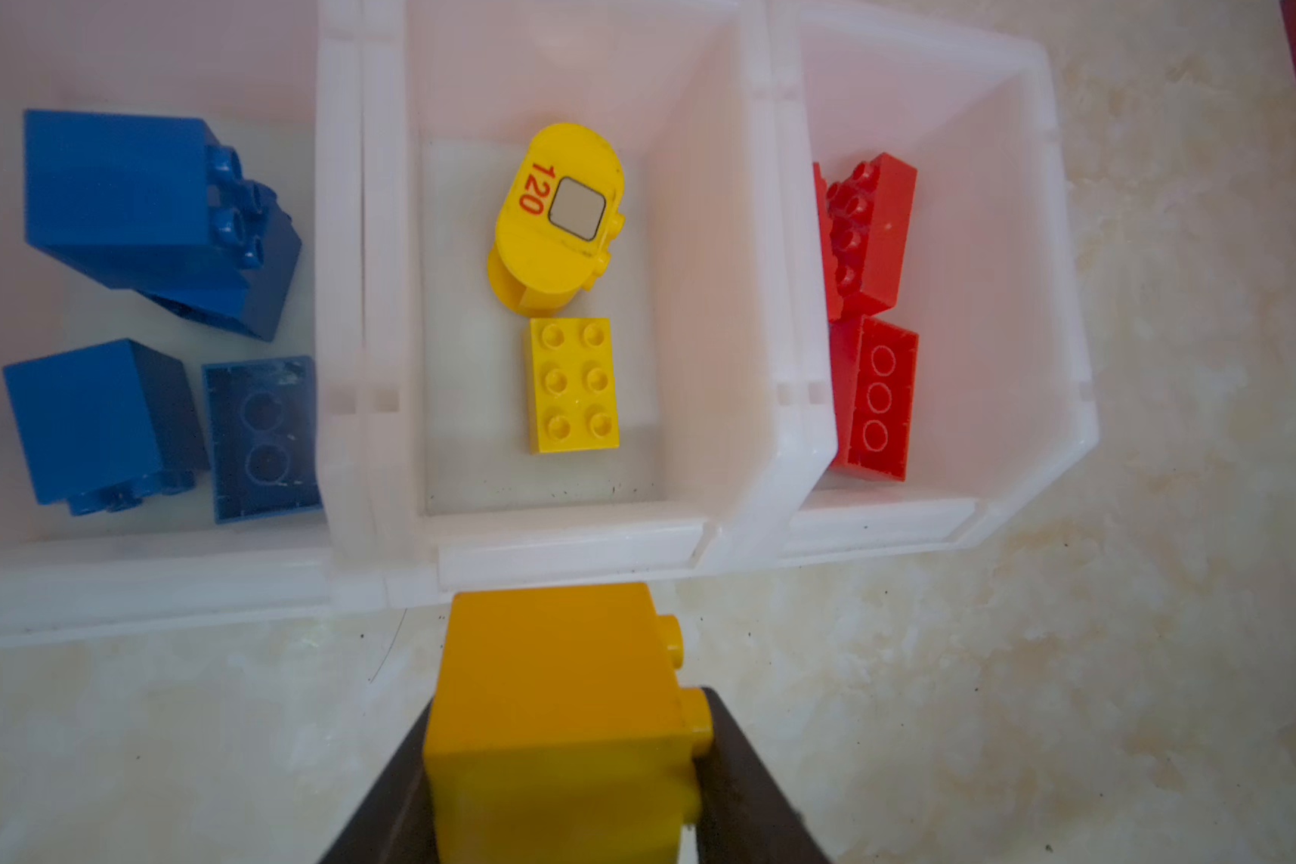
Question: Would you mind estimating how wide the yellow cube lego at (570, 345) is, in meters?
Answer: It measures about 0.033 m.

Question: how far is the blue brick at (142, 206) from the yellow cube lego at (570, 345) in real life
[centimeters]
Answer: It's about 12.8 cm.

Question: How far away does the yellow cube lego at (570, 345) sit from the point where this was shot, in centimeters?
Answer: About 19.3 cm.

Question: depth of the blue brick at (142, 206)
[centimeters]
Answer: Roughly 12.7 cm.

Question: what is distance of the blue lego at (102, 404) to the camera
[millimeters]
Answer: 148 mm from the camera.

